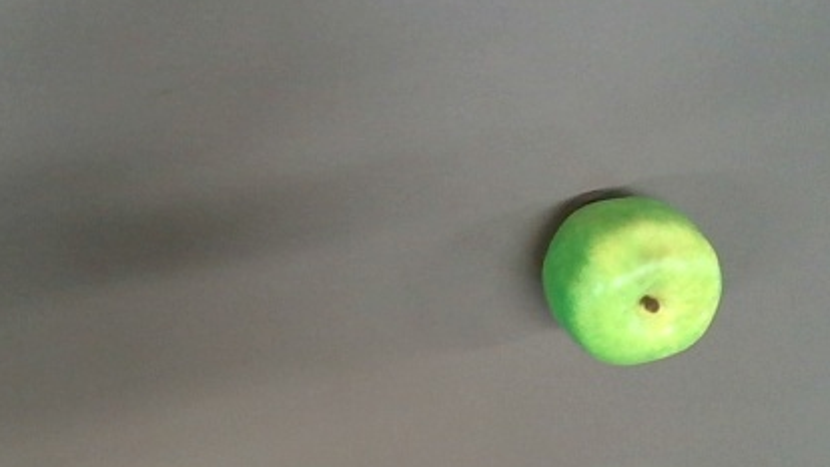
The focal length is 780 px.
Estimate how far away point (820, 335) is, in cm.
45.6
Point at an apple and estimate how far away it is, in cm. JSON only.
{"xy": [632, 283], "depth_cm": 35.7}
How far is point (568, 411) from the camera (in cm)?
47.3
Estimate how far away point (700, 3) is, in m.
0.36
